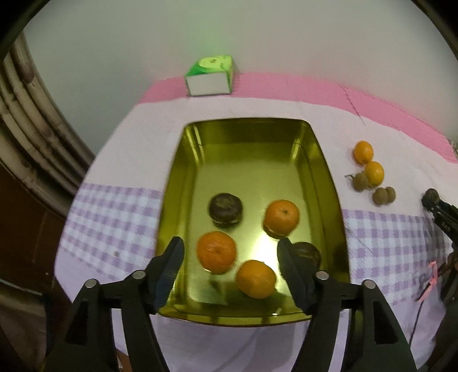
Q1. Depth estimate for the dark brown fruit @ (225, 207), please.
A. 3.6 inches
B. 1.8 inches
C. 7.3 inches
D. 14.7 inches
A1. C

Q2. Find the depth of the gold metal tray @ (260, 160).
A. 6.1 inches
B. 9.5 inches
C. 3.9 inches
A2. B

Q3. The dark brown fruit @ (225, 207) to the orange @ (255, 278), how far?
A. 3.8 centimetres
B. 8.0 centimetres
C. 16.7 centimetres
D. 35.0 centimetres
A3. B

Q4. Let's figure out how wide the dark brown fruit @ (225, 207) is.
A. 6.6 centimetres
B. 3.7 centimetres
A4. B

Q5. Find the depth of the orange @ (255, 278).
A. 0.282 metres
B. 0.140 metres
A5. B

